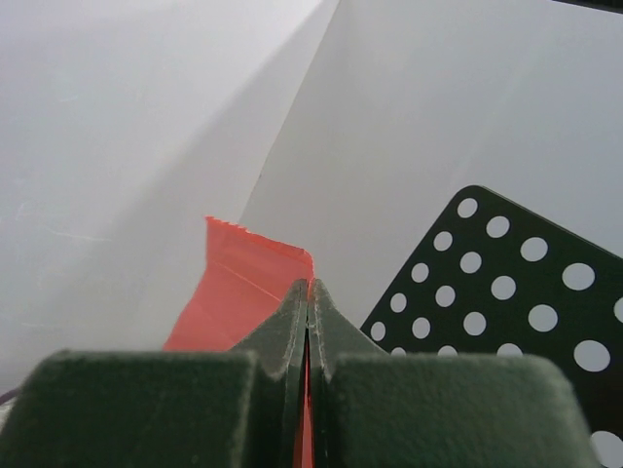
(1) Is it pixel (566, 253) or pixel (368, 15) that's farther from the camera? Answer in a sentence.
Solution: Looking at pixel (566, 253) and pixel (368, 15), the one further back is pixel (368, 15).
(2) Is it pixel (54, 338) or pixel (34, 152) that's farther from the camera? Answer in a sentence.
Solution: Looking at pixel (54, 338) and pixel (34, 152), the one further back is pixel (54, 338).
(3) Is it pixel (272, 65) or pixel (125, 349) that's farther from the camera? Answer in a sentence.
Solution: Looking at pixel (272, 65) and pixel (125, 349), the one further back is pixel (125, 349).
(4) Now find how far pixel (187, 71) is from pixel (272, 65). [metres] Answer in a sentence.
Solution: The estimated distance from pixel (187, 71) to pixel (272, 65) is 0.172 meters.
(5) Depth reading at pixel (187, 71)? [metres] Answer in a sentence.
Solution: The depth of pixel (187, 71) is 0.625 meters.
